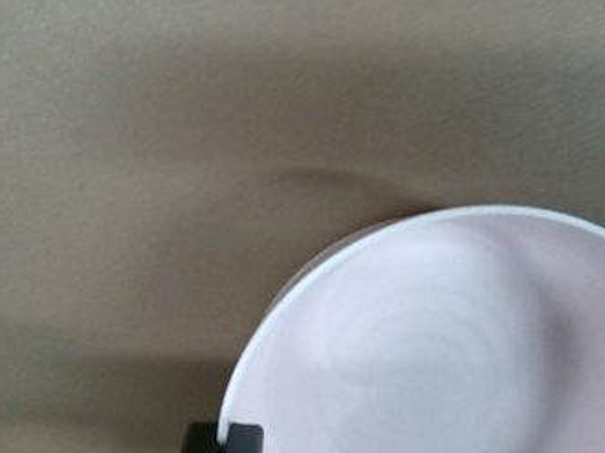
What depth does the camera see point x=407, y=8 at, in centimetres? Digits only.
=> 17.6
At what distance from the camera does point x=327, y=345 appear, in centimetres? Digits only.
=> 19.1
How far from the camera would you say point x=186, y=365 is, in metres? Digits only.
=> 0.193
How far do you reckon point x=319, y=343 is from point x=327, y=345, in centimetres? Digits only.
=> 0.2
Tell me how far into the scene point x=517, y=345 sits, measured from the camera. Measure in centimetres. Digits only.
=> 19.6
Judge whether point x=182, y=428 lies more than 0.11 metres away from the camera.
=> Yes.
